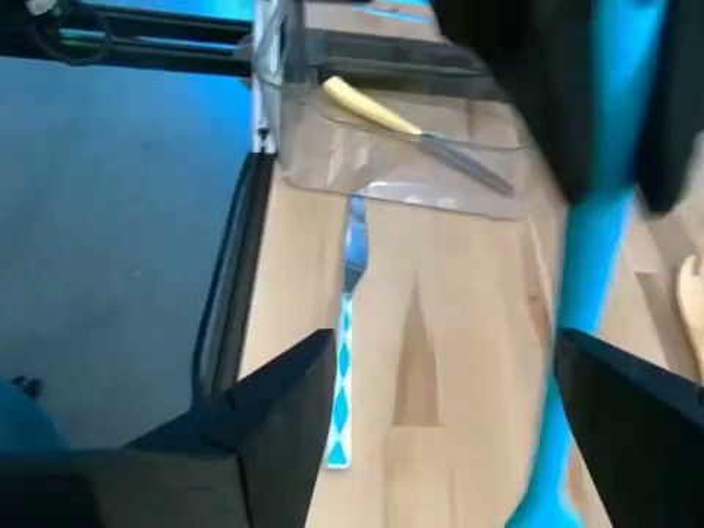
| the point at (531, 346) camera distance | 343 millimeters |
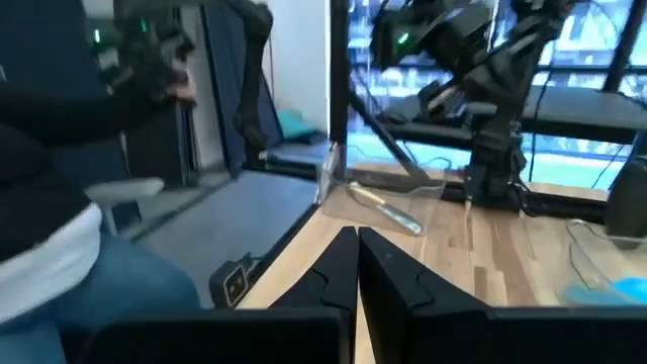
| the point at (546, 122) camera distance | 883 millimeters |
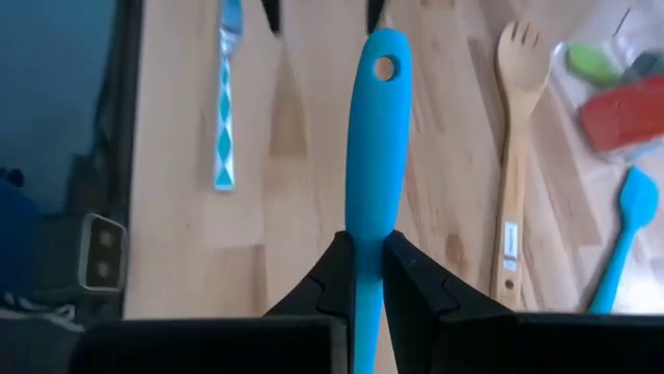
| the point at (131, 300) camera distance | 223 millimeters |
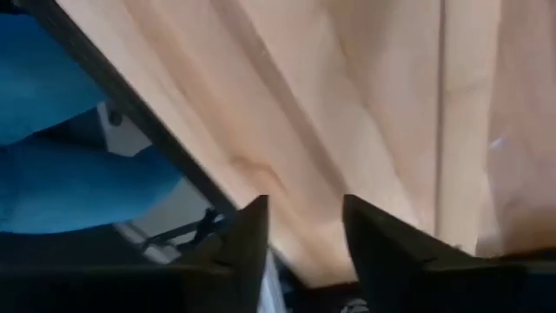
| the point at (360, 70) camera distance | 157 millimeters |
